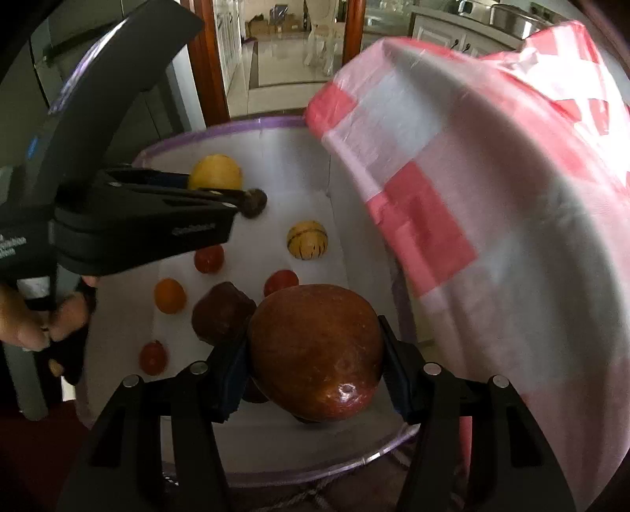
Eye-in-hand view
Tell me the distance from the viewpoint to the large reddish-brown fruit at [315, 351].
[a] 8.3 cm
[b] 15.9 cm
[a]

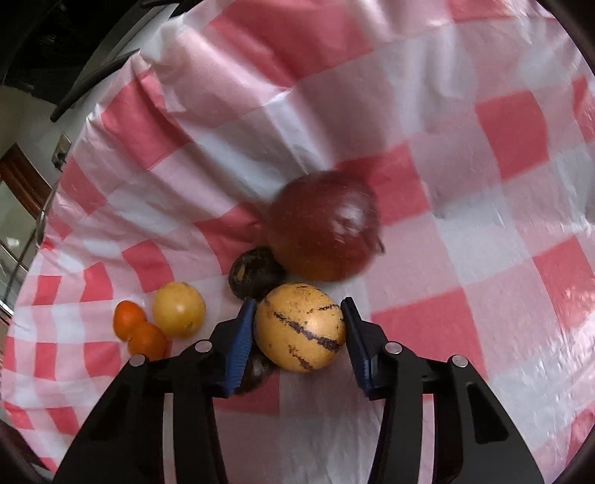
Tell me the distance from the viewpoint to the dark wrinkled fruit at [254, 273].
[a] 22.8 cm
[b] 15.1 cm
[b]

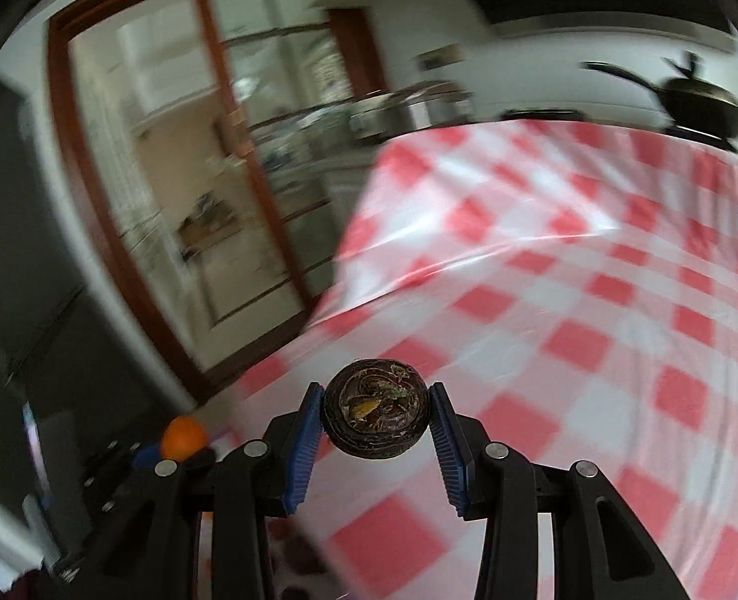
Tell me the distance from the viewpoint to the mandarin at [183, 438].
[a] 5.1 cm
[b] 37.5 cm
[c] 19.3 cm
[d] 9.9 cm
[c]

